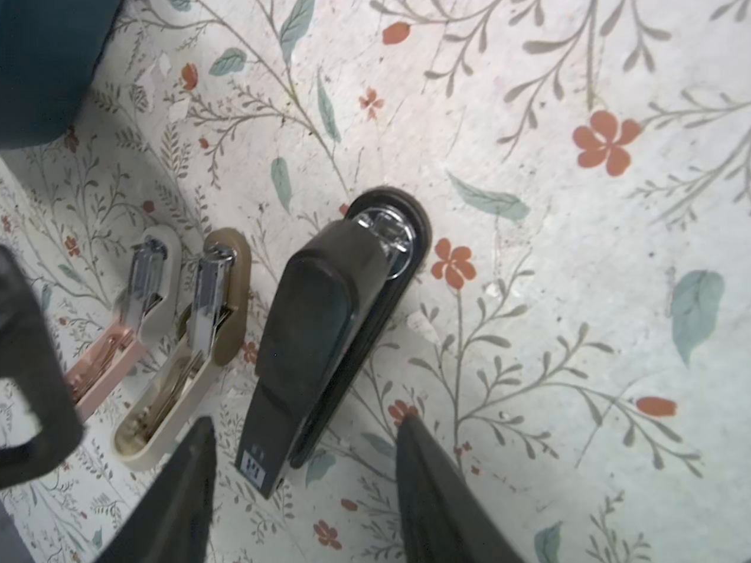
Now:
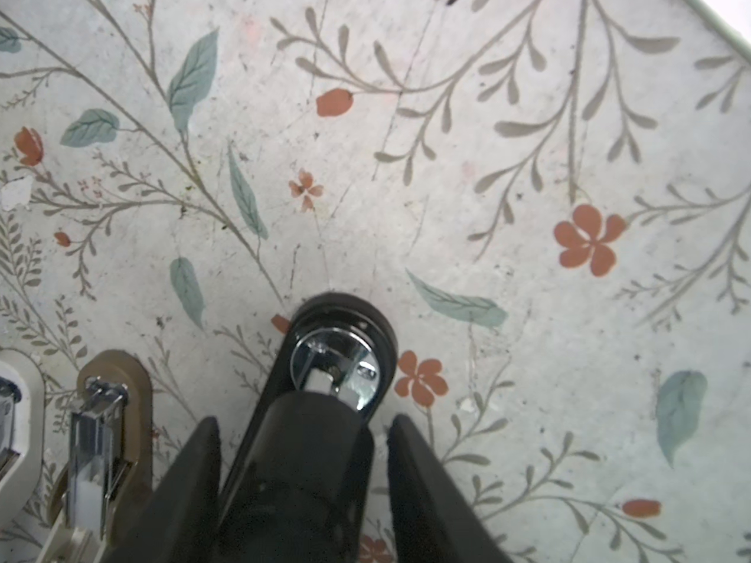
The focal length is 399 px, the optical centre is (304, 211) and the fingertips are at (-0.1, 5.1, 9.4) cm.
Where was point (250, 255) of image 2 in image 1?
[327, 156]
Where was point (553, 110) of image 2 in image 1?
[574, 29]
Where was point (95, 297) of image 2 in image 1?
[220, 187]
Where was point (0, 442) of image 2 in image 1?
[152, 288]
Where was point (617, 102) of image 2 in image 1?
[632, 18]
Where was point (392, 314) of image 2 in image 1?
[431, 206]
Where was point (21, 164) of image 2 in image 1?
[183, 89]
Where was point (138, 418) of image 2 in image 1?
[240, 279]
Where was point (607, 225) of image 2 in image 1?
[622, 129]
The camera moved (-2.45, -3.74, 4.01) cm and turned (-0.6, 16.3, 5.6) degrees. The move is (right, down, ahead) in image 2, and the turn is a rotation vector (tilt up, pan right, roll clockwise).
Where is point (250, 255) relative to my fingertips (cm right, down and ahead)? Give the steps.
In image 1: (327, 156)
Lens distortion: small
Corrected for the turn = (327, 156) rotated by (0.6, -16.3, -5.6) degrees = (206, 154)
Parallax in y = 154 - 255 = -101 px
Pixels from centre = 154 - 211 = -57 px
Depth = (focal length * move down - pixels from centre * move ahead) / parallax = (399 * (-3.74) - (-57) * 4.01) / (-101) = (-1492.26 - (-228.57)) / (-101) = -1263.69 / (-101) = 12.5 cm
Right of the camera = (x - centre x) * depth / focal length = (250 - 304) * 12.5 / 399 = -1.7 cm
Down from the camera = (y - centre y) * depth / focal length = (255 - 211) * 12.5 / 399 = 1.4 cm
Offset = (right, down, depth) - fingertips = (-1.7, 1.4, 12.5) - (-0.1, 5.1, 9.4) = (-1.6, -3.7, 3.1) cm
If I closed now, would that point be between the fingertips? no
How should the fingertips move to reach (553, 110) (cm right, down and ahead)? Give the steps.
In image 1: (574, 29)
Lens distortion: small
Corrected for the turn = (574, 29) rotated by (0.6, -16.3, -5.6) degrees = (417, 30)
Parallax in x = 417 - 553 = -136 px
Pixels from centre = 417 - 304 = 113 px
Depth = (focal length * move right - pixels from centre * move ahead) / parallax = (399 * (-2.45) - 113 * 4.01) / (-136) = (-977.55 - 453.13) / (-136) = -1430.68 / (-136) = 10.5 cm
Right of the camera ~ 6.6 cm
Down from the camera ~ -2.5 cm
Offset = (right, down, depth) - fingertips = (6.6, -2.5, 10.5) - (-0.1, 5.1, 9.4) = (6.7, -7.6, 1.1) cm
If I closed now, would that point be between the fingertips? no
